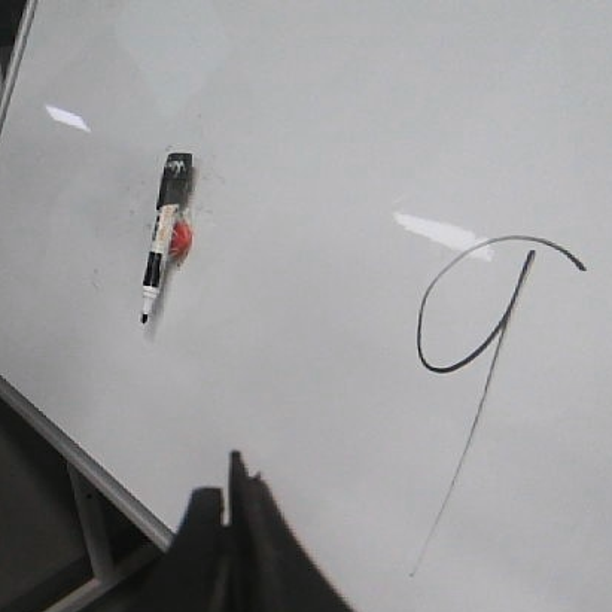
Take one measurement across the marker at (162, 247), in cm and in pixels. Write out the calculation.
Real size ≈ 13.8 cm
Endpoints: (148, 317), (181, 154)
Size in the image = √((181 − 148)² + (317 − 154)²) = 166 px
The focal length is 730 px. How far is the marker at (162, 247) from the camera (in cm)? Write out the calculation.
Distance from the camera = focal length × real size / size in the image = 730 × 13.8 / 166 = 60.7 cm
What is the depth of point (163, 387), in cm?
61.7
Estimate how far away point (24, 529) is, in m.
1.228
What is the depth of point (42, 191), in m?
0.775
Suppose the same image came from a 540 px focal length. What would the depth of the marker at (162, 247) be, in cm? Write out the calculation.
Distance from the camera = focal length × real size / size in the image = 540 × 13.8 / 166 = 44.9 cm
